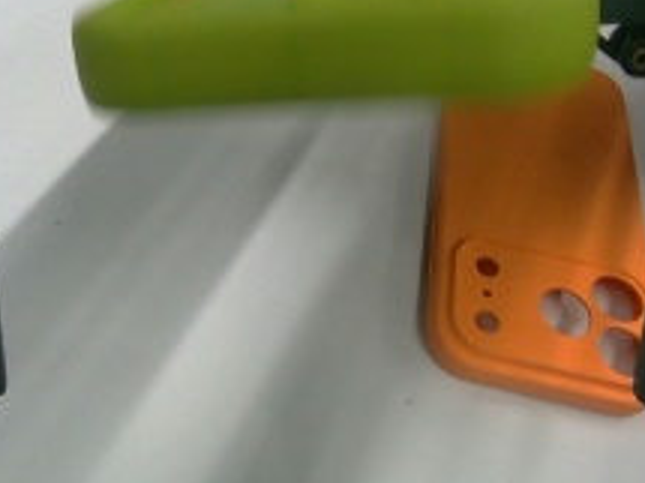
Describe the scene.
An orange phone case with several round camera cutouts lies on a white or light grey surface at the right. A blurry lime-green object with rounded corners crosses the top of the view, and soft shadows stretch across the surface. Small dark parts show at the left and right edges.

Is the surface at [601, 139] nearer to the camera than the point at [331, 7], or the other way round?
point at [331, 7]

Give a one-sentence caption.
An orange phone case lies on a pale surface while a blurry lime-green object looms above it.

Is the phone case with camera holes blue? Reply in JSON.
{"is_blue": false, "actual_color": "orange"}

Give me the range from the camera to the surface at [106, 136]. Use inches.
9.1

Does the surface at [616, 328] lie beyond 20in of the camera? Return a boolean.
false

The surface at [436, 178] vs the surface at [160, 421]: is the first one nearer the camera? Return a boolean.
false

